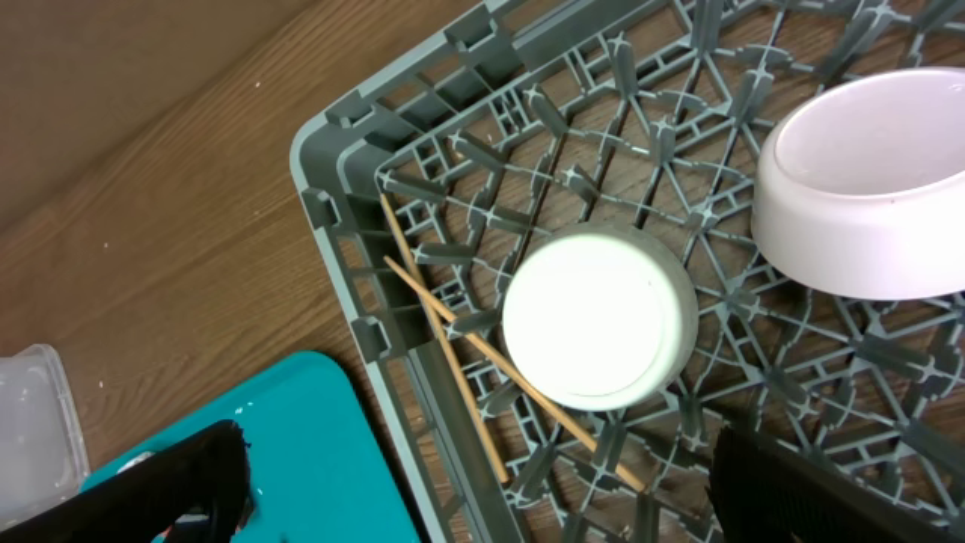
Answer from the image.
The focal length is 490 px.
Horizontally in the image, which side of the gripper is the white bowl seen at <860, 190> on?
Right

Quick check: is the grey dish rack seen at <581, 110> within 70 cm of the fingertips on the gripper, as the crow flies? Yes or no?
Yes

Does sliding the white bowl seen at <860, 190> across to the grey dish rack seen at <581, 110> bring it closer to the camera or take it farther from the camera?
Farther

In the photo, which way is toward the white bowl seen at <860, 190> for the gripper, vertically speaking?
Up

